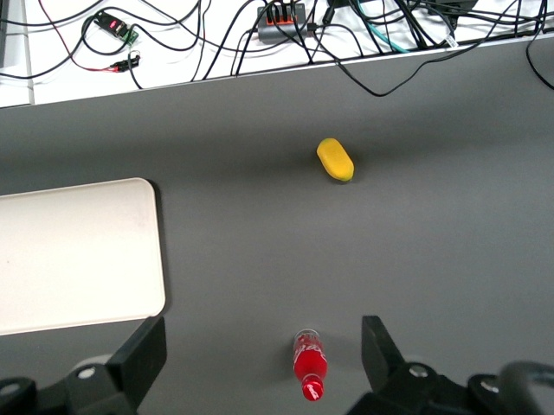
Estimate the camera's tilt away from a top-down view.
5 deg
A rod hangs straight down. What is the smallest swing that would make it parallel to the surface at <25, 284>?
89 deg
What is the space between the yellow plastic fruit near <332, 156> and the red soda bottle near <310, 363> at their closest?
10.9 inches
